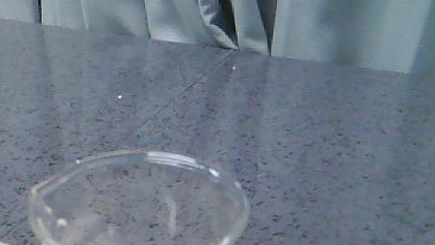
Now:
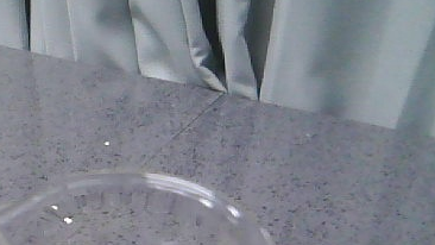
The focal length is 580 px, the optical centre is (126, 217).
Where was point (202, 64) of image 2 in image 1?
[212, 22]
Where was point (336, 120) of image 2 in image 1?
[349, 68]
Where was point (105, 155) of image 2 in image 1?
[118, 106]
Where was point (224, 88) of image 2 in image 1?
[234, 45]
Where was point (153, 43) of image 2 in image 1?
[163, 7]
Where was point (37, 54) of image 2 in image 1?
[48, 25]
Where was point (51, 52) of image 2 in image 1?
[62, 23]
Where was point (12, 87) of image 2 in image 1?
[25, 54]
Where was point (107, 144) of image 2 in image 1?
[120, 97]
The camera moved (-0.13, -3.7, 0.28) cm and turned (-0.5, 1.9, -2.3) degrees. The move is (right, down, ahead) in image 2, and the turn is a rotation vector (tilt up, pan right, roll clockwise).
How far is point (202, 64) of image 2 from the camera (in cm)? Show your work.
Match in image 1: (212, 22)
Lens distortion: small
With the camera's turn undone = (212, 22) rotated by (0.5, -1.9, 2.3) degrees = (200, 20)
Shift in y = 20 - 64 = -44 px
Pixels from centre = 20 - 217 = -197 px
Depth = (focal length * move down - pixels from centre * move ahead) / shift = (580 * (-3.7) - (-197) * 0.28) / (-44) = (-2146 - (-55.16)) / (-44) = -2090.84 / (-44) = 47.5 cm
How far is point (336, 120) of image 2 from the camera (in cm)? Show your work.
Match in image 1: (349, 68)
Lens distortion: small
With the camera's turn undone = (349, 68) rotated by (0.5, -1.9, 2.3) degrees = (333, 73)
Shift in y = 73 - 120 = -47 px
Pixels from centre = 73 - 217 = -144 px
Depth = (focal length * move down - pixels from centre * move ahead) / shift = (580 * (-3.7) - (-144) * 0.28) / (-47) = (-2146 - (-40.32)) / (-47) = -2105.68 / (-47) = 44.8 cm
